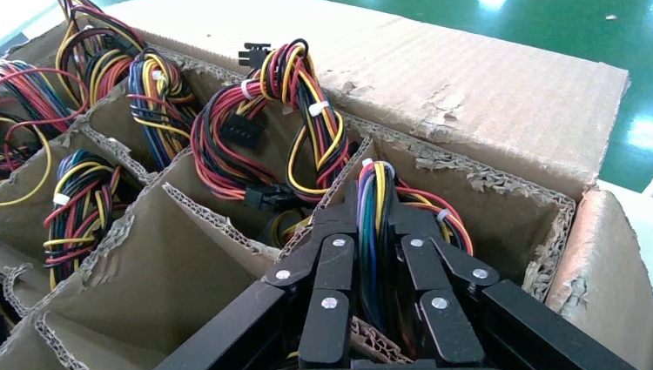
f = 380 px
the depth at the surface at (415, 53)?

237 mm

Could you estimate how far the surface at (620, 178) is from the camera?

1152 mm

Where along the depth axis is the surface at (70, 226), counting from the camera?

195 mm

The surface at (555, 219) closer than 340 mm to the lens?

yes

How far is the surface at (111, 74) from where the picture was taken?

271 mm

